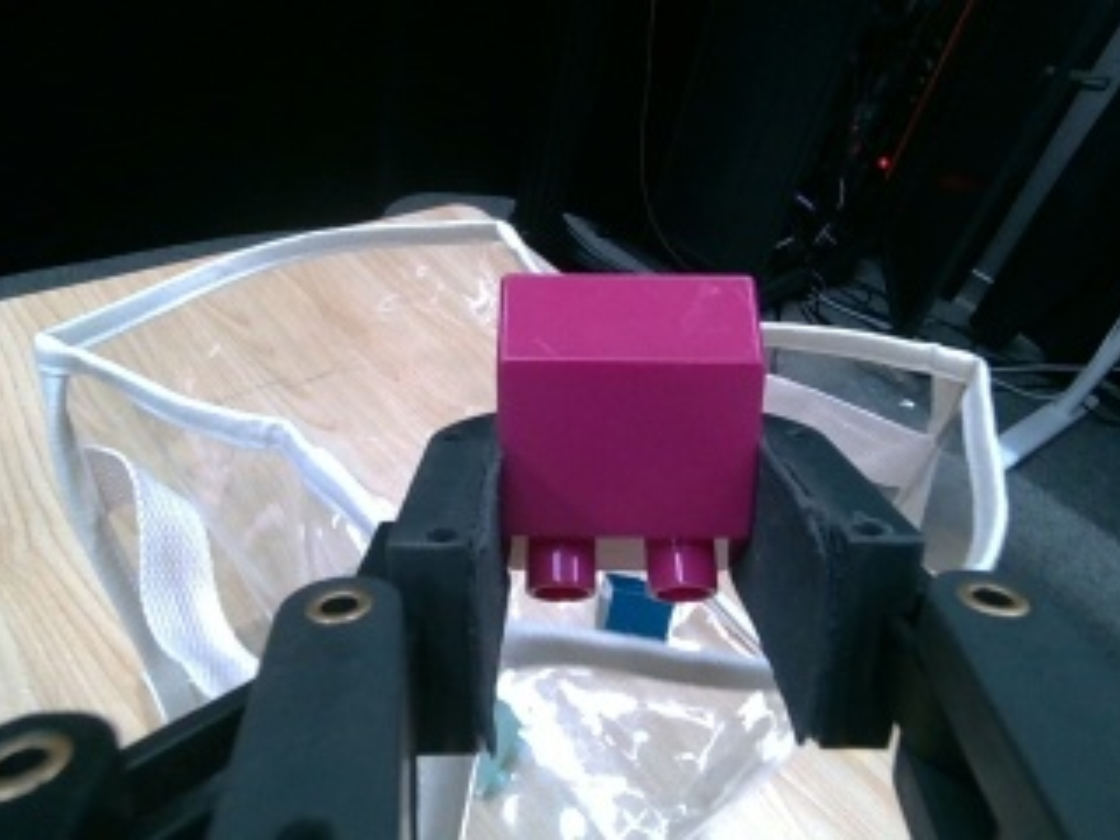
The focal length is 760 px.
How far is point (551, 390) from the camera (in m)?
0.093
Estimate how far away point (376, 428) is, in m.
0.460
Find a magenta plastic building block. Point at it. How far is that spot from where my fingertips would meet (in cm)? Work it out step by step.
Where the fingertips would meet: pixel (619, 464), depth: about 11.2 cm
Magenta plastic building block: pixel (628, 348), depth: about 9.3 cm
Forward = object depth - fingertip depth = 9.3 - 11.2 = -1.9 cm
Right of the fingertips: about 0.0 cm
Down from the fingertips: about -1.5 cm
Straight-line distance = sqrt(forward^2 + right^2 + down^2) = sqrt((-1.9)^2 + 0.0^2 + (-1.5)^2) = 2.4 cm
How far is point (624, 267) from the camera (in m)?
1.720
